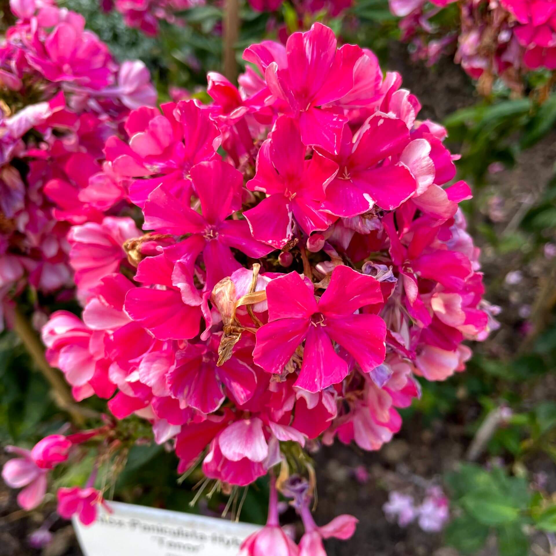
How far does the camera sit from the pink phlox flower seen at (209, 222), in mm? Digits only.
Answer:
164
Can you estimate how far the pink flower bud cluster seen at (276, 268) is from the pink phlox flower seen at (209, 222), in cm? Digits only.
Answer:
2.0
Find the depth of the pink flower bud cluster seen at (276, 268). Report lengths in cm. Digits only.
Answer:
17.3
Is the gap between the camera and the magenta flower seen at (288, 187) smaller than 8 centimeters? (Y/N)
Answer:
N.
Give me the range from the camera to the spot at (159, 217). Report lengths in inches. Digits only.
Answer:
6.2
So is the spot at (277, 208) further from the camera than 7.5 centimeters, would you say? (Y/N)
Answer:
Y.
